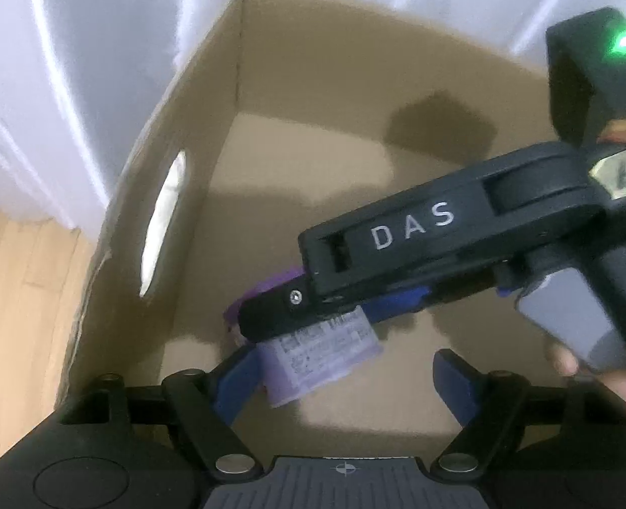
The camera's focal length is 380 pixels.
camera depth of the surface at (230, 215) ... 234 millimeters
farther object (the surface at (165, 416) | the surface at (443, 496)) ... the surface at (165, 416)
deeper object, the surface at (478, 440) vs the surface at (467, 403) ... the surface at (467, 403)
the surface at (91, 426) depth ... 67 millimeters
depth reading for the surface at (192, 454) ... 67 millimeters
